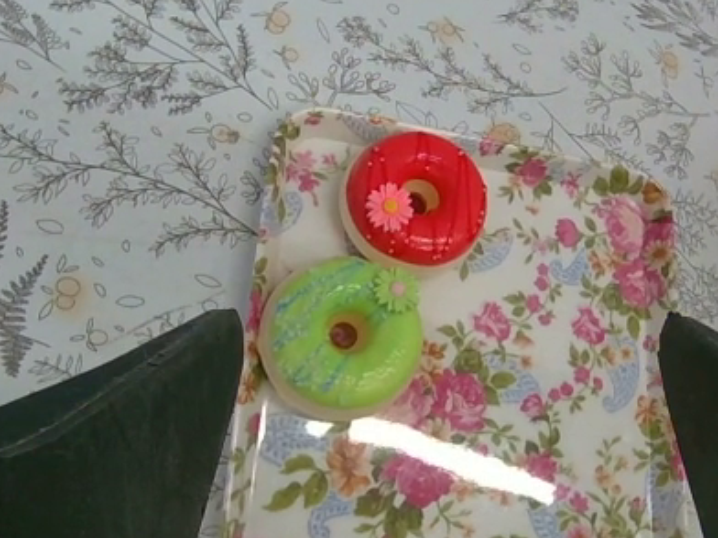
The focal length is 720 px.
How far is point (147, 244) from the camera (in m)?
0.307
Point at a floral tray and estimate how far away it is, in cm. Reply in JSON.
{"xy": [486, 529], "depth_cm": 32.0}
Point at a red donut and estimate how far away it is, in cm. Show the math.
Position in the image: (418, 196)
Opposite edges: (346, 181), (485, 215)
Size in the image = sqrt((485 - 346)^2 + (215 - 181)^2) = 143 px
Real size: about 6.5 cm
Depth = focal length * real size / size in the image = 720 * 6.5 / 143 = 32.7 cm
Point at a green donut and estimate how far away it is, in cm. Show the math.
Position in the image: (339, 339)
Opposite edges: (259, 337), (422, 337)
Size in the image = 422 - 259 = 163 px
Real size: about 6.6 cm
Depth = focal length * real size / size in the image = 720 * 6.6 / 163 = 29.2 cm
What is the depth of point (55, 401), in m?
0.093
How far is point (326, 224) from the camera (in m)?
0.334
